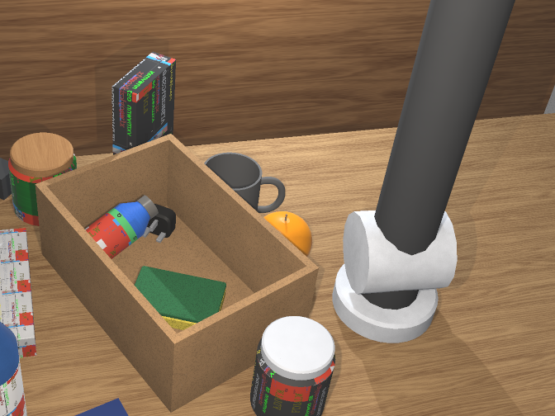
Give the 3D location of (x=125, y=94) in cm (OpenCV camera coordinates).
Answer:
(-19.4, -14.5, 107.9)

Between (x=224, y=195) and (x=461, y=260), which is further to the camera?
(x=461, y=260)

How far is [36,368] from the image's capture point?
97.3 cm

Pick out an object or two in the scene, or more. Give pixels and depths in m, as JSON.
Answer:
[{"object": "charger", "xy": [161, 224], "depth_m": 1.136}]

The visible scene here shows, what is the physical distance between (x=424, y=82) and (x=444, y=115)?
0.039 metres

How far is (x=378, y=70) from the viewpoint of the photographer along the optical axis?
162.9 cm

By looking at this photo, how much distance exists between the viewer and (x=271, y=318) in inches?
38.34

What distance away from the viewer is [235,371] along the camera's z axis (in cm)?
99.3

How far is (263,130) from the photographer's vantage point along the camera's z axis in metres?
1.646

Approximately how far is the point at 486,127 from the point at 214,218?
571 millimetres

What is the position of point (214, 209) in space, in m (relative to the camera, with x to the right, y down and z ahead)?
(-0.082, 0.002, 1.100)

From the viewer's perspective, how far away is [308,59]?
1.565 meters

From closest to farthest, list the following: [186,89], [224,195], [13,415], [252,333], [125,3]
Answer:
1. [13,415]
2. [252,333]
3. [224,195]
4. [125,3]
5. [186,89]

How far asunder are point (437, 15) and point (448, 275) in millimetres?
337

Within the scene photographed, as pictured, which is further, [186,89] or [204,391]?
[186,89]

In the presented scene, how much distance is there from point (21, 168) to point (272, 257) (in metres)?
0.346

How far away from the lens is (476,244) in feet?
4.006

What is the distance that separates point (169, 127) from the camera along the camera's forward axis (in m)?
1.207
